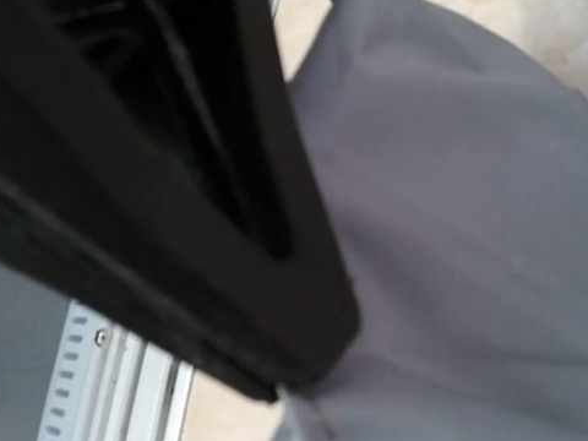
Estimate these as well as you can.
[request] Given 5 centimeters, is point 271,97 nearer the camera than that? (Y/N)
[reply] N.
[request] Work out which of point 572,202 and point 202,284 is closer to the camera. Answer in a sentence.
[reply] In this photo, of point 572,202 and point 202,284, the one closer to the camera is point 202,284.
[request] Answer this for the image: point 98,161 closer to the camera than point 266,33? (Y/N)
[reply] Y.
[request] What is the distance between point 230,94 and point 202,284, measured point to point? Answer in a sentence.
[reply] The segment joining point 230,94 and point 202,284 has a length of 3.2 centimeters.
